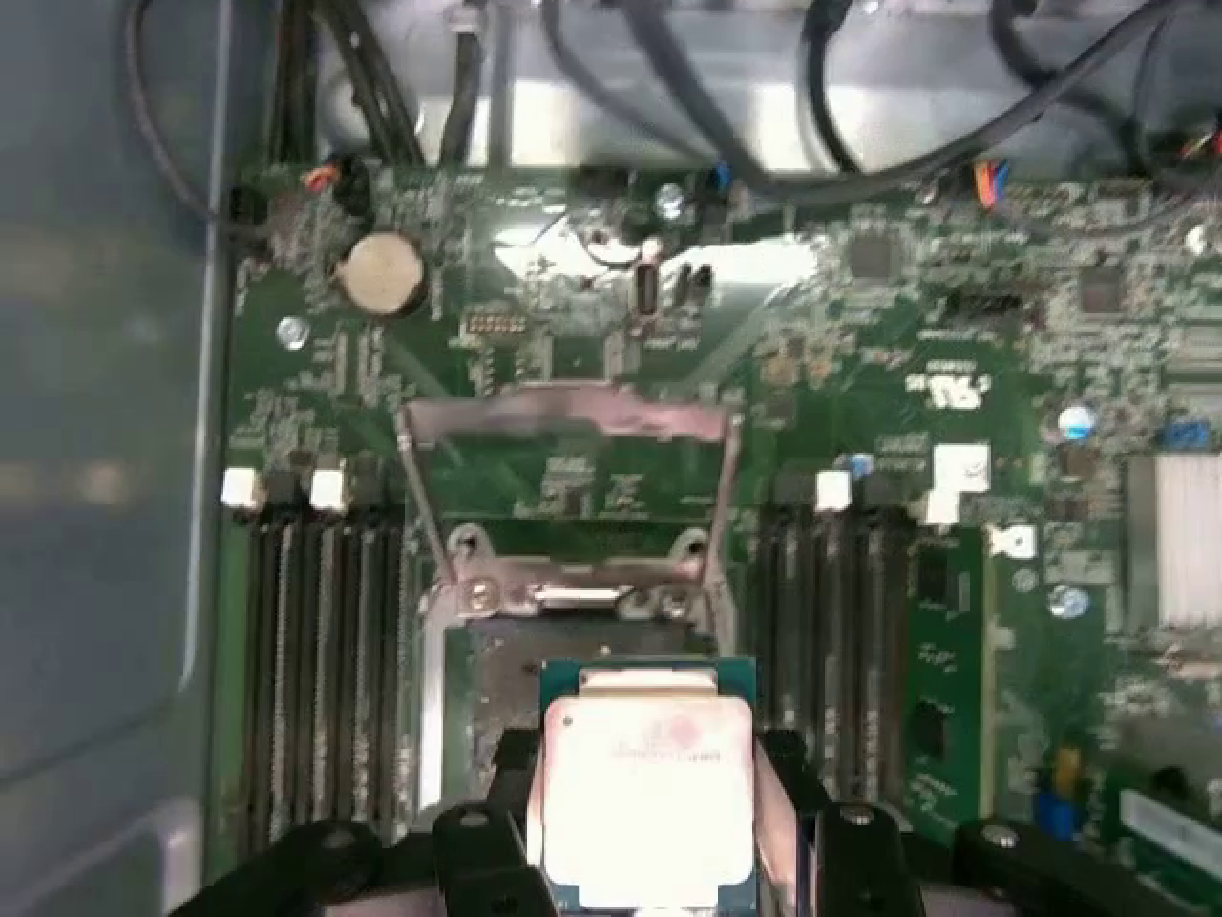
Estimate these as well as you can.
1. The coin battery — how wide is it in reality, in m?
roughly 0.022 metres
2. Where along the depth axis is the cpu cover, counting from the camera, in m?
roughly 0.188 metres
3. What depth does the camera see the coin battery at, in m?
roughly 0.186 metres
